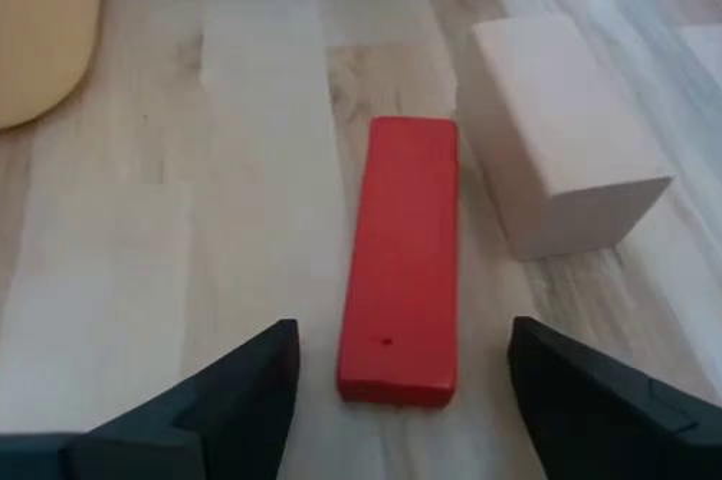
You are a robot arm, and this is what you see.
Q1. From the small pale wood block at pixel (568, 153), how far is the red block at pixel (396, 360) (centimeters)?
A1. 5.6 centimeters

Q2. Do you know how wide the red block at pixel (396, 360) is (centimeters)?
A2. 2.1 centimeters

